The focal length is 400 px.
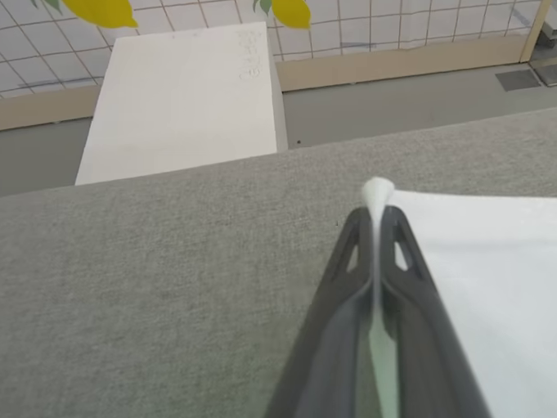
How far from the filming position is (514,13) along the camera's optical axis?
0.583m

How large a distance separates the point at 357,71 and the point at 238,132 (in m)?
0.304

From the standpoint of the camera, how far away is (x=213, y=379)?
0.401ft

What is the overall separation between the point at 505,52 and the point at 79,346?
29.97 inches

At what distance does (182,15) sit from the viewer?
1.949ft

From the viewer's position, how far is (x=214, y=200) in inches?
6.52

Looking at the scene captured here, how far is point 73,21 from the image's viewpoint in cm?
59.9

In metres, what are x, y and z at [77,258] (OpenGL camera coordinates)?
(-0.071, -0.018, -0.160)

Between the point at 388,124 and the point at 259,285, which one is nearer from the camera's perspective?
the point at 259,285

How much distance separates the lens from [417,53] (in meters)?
0.647

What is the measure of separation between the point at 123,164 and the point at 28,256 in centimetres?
33.3

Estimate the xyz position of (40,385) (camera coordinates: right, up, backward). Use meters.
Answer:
(-0.069, -0.052, -0.133)

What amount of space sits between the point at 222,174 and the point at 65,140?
0.656 m

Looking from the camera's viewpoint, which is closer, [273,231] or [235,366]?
[235,366]

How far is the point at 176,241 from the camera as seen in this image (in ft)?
0.509

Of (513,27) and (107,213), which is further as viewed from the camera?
(513,27)

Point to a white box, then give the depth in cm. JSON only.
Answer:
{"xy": [184, 103], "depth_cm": 52.8}

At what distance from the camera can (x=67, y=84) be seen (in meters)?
0.689
